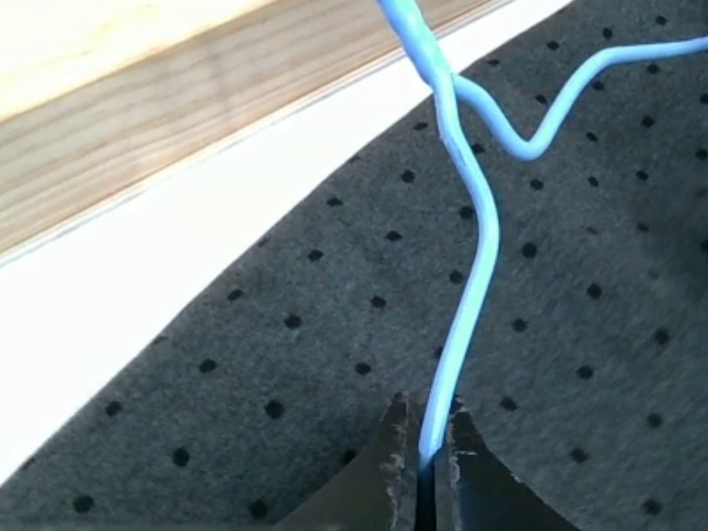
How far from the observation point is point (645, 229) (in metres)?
0.20

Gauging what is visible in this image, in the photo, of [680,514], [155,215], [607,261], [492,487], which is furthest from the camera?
[155,215]

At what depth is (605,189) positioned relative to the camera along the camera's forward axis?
21.3cm

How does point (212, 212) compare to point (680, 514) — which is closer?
point (680, 514)

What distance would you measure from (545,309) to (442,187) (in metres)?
0.05

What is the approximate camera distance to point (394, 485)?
0.303 feet

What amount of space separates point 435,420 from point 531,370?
6.2cm

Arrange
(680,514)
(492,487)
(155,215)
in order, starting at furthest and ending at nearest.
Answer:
(155,215)
(680,514)
(492,487)

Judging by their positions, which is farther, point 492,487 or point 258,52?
point 258,52

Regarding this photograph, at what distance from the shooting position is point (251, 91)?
254 millimetres

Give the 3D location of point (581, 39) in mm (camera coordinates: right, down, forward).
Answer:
(79, -79, 241)

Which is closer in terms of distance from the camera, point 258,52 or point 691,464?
point 691,464

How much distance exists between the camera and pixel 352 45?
0.885 feet

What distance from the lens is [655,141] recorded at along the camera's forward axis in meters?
0.22

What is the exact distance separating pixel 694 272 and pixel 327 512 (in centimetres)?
15.3

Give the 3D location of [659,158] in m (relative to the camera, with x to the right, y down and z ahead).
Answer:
(0.100, -0.035, 0.220)

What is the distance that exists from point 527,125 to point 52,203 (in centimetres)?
15.4

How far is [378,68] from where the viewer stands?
27.7cm

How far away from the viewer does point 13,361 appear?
207mm

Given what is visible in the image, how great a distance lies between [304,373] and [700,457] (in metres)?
0.10

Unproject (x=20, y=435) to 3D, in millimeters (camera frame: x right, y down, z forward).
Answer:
(-91, 47, 196)

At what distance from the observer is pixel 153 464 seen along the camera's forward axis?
159 mm

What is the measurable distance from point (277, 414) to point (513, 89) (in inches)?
5.24
